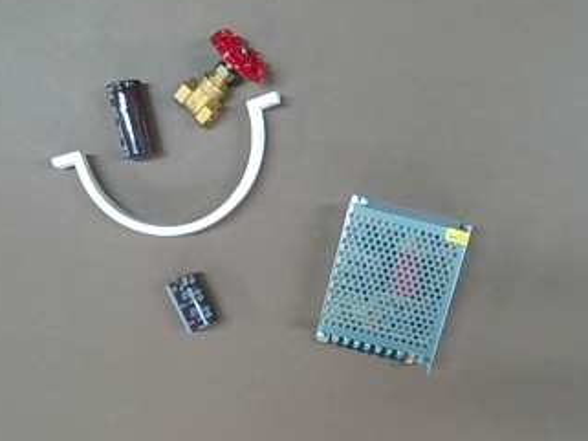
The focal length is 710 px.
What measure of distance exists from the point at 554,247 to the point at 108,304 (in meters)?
0.395

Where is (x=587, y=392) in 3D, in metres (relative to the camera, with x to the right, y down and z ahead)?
(0.262, 0.154, 0.621)

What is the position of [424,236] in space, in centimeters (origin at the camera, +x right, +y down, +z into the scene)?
(10.6, 1.4, 58.2)

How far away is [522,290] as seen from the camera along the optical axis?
0.617m

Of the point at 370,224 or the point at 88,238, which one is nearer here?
the point at 370,224

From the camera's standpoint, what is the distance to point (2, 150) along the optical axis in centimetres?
62.8

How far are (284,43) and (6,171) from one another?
267mm

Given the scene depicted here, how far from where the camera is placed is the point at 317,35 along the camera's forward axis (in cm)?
60.9

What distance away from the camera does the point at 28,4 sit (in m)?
0.618

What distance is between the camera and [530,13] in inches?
23.64

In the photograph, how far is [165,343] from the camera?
63.5cm

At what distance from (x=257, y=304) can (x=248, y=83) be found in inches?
7.49

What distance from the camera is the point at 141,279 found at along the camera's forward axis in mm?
631

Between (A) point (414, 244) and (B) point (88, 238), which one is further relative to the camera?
(B) point (88, 238)

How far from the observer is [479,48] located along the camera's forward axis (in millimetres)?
604

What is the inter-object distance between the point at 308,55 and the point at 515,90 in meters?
0.174

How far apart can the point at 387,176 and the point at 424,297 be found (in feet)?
0.354

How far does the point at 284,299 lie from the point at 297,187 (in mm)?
98

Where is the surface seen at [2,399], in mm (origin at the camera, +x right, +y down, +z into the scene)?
(-273, 168, 645)

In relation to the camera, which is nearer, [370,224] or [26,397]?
[370,224]

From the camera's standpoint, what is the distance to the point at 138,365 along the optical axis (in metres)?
0.637
